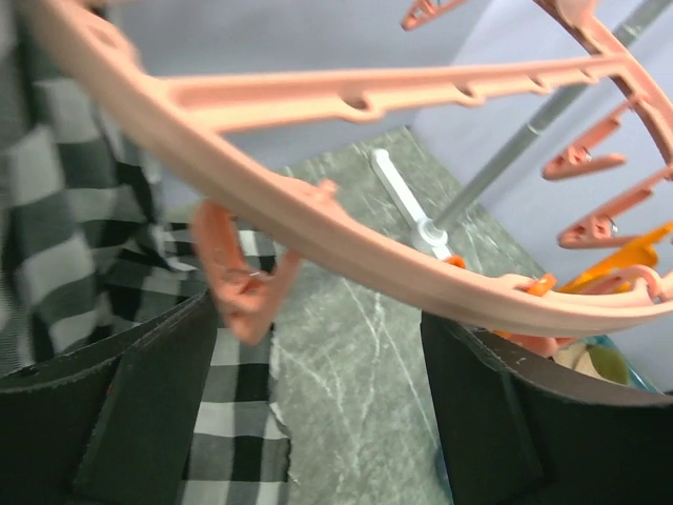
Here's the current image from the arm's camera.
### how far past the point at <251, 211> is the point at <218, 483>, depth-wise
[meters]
0.282

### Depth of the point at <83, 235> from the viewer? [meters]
0.307

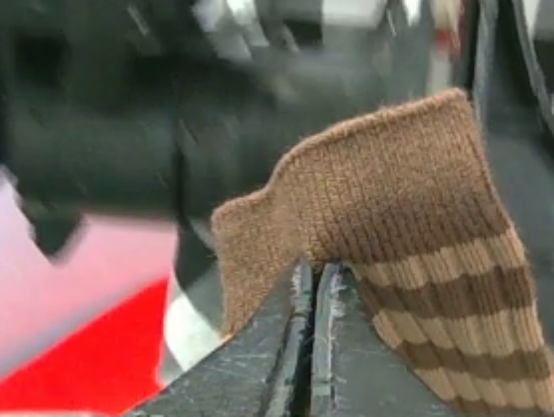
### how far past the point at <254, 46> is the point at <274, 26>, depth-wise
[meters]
0.208

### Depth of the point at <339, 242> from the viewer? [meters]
0.142

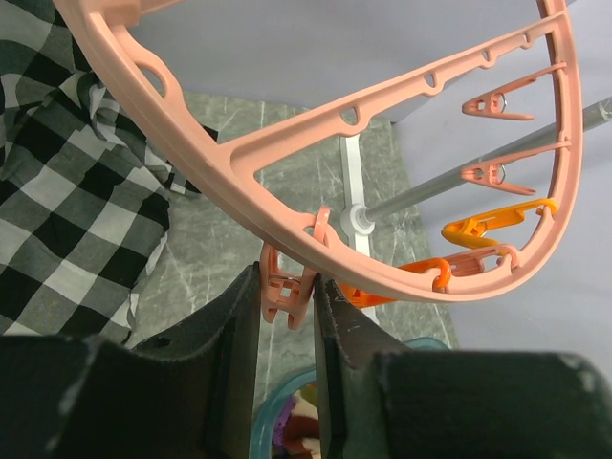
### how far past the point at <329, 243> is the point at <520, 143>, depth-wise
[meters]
0.305

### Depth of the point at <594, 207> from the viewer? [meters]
0.572

